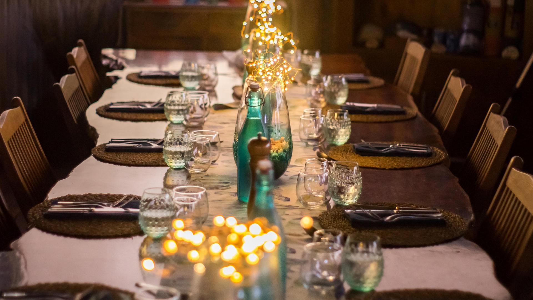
- bigger in real life the woven round placemat at (398, 229) or the wooden pepper grinder: The woven round placemat.
- bigger in real life the teal glass bottle at (269, 213) or the dark folded napkin at (394, 216): The teal glass bottle.
- width of the large glass vase at (271, 122) in scene: 0.16 m.
- approx. length of the large glass vase at (271, 122): 0.28 m.
